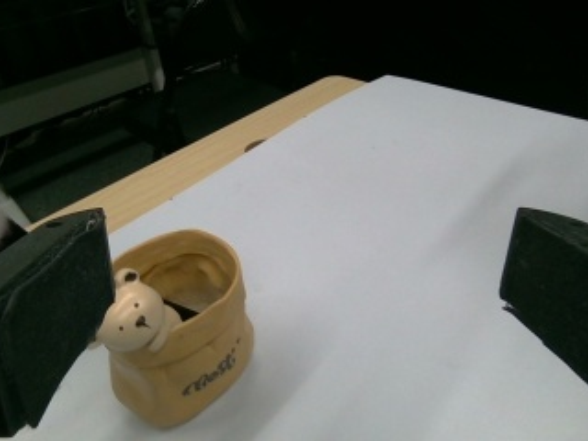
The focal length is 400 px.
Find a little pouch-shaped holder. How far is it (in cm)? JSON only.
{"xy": [186, 342], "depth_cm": 18.5}
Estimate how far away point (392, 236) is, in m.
0.33
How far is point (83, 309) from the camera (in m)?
0.08
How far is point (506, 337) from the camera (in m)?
0.26
